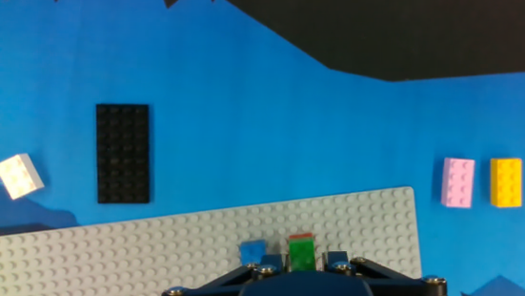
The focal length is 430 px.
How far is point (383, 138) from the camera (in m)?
0.291
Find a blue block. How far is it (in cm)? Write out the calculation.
Location: (252, 249)
Endpoints: (240, 253), (265, 250)
Apparent size = √((265 − 240)² + (253 − 250)²) = 25 px
Physical size ≈ 1.6 cm
Distance from the camera = focal length × physical size ÷ apparent size = 430 × 1.6 ÷ 25 = 27.5 cm
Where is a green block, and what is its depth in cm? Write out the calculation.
Location: (301, 246)
Endpoints: (290, 255), (315, 253)
Apparent size = √((315 − 290)² + (255 − 253)²) = 25 px
Physical size ≈ 1.6 cm
Distance from the camera = focal length × physical size ÷ apparent size = 430 × 1.6 ÷ 25 = 27.5 cm
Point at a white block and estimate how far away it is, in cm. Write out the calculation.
Location: (20, 178)
Endpoints: (10, 158), (27, 193)
Apparent size = √((27 − 10)² + (193 − 158)²) = 39 px
Physical size ≈ 2.4 cm
Distance from the camera = focal length × physical size ÷ apparent size = 430 × 2.4 ÷ 39 = 26.5 cm
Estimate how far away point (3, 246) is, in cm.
27.9
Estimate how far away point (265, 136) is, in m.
0.286
